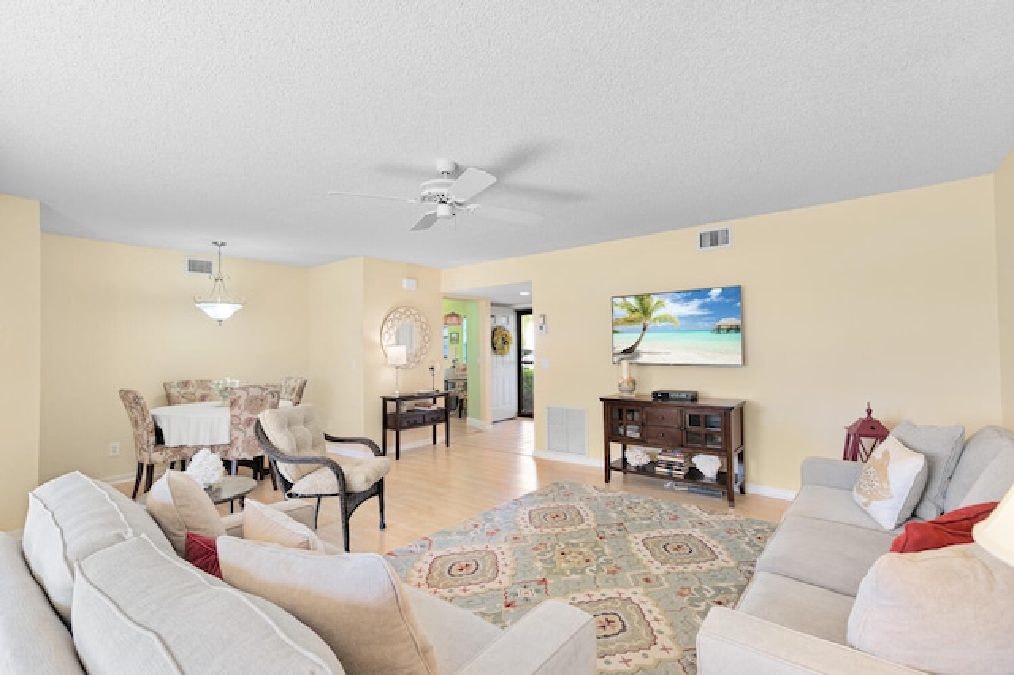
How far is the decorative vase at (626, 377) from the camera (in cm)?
451.2
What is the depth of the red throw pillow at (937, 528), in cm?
132.6
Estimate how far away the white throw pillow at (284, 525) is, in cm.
131.0
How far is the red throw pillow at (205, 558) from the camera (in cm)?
134.6
